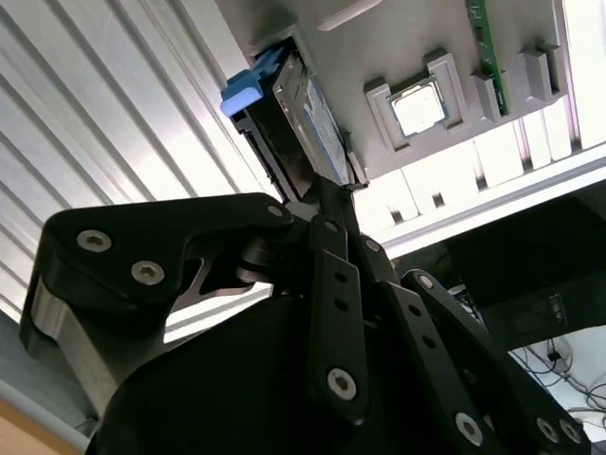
Based on this photo, what's the distance between the surface at (255, 107) and the surface at (377, 274)?
[a] 2.9 centimeters [b] 14.3 centimeters [c] 5.0 centimeters [d] 8.4 centimeters
[d]
Camera distance of the surface at (45, 209)?
[a] 35.9 centimeters [b] 53.3 centimeters
[a]
Is the surface at (339, 71) set back farther from the camera than the surface at (377, 274)?
[a] Yes [b] No
[a]
What depth does the camera see the surface at (519, 171) at?
[a] 23.0 centimeters [b] 32.4 centimeters [c] 45.5 centimeters [d] 64.0 centimeters
[b]
In terms of distance to the camera, which is greater: the surface at (255, 107) or the surface at (546, 222)?
[a] the surface at (255, 107) [b] the surface at (546, 222)
[b]
